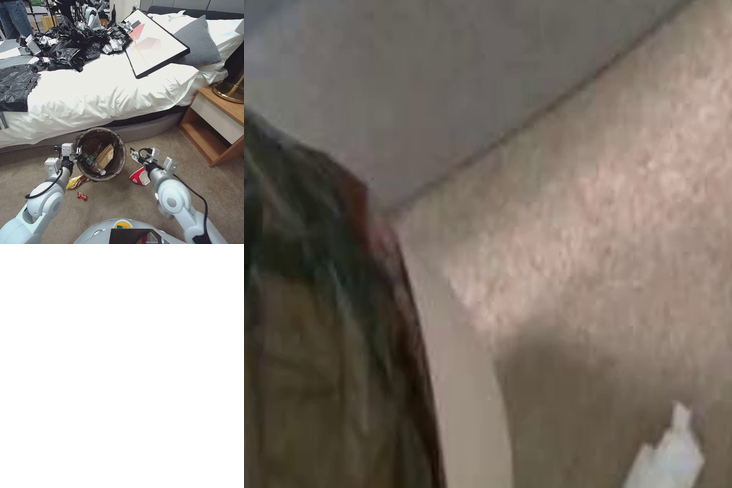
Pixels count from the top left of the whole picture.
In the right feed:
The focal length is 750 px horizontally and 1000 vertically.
<question>What's the range from the camera to the spot at pixel (518, 116) in centimeters?</question>
<answer>54.0 cm</answer>
<question>The spot at pixel (558, 354) — depth in centimeters?</question>
<answer>50.5 cm</answer>
<question>What distance is the spot at pixel (684, 318) from the camera at in centimeters?</question>
<answer>45.7 cm</answer>
<question>Depth estimate for the spot at pixel (721, 105), please. In centimeters, please.</question>
<answer>47.4 cm</answer>
